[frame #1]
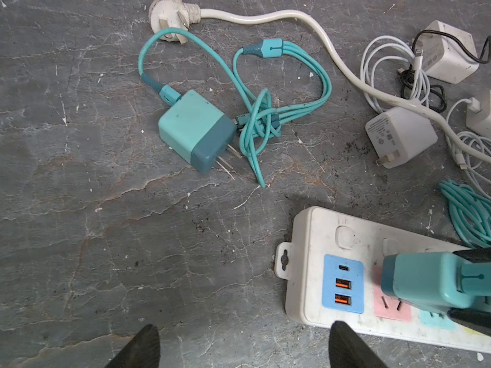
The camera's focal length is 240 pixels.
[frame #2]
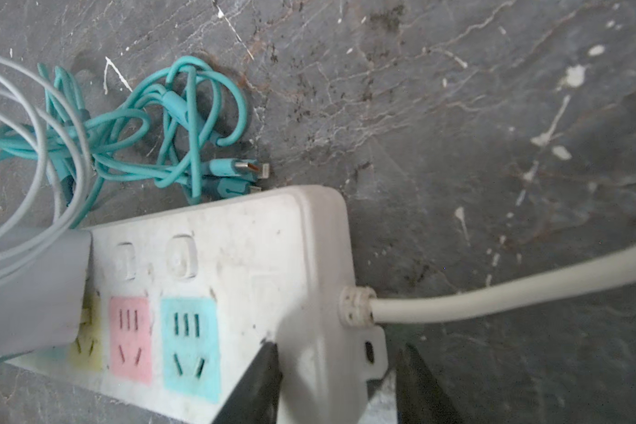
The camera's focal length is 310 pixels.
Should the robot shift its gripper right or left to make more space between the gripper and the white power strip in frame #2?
right
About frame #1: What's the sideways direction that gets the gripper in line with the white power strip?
right
